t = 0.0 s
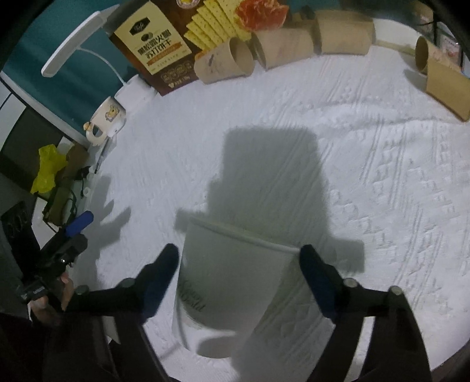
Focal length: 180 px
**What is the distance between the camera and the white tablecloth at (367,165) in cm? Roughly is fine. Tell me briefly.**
About 13 cm.

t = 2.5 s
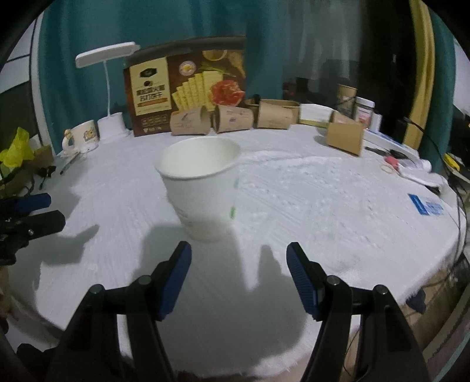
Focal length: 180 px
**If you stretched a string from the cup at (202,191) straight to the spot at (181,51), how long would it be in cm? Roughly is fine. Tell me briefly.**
Somewhere around 43 cm.

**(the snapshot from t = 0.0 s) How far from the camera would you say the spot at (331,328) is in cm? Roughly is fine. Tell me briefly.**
Close to 9 cm.

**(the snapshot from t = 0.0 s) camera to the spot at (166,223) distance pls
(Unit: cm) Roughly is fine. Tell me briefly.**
19 cm, roughly.

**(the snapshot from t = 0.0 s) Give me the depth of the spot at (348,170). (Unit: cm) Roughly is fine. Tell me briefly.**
The camera is 14 cm from the spot at (348,170).

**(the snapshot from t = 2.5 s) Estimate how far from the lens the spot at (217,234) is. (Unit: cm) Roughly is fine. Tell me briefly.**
Somewhere near 17 cm.

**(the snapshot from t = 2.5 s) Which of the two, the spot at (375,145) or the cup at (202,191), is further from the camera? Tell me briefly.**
That would be the spot at (375,145).

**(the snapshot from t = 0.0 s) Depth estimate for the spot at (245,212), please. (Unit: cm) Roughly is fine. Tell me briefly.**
Depth: 16 cm.

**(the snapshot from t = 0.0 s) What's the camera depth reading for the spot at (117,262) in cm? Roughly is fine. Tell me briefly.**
It's 21 cm away.

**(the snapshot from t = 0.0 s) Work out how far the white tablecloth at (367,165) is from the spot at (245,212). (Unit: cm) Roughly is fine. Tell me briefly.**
The distance is about 12 cm.

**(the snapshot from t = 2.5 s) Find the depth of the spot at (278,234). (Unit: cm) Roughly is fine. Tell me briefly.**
Depth: 18 cm.

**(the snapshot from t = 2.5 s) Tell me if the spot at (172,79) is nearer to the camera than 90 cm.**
Yep

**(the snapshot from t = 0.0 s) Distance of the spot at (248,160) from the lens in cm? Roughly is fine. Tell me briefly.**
Approximately 18 cm.

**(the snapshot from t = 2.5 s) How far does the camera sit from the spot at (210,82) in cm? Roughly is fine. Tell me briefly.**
It's about 39 cm away.

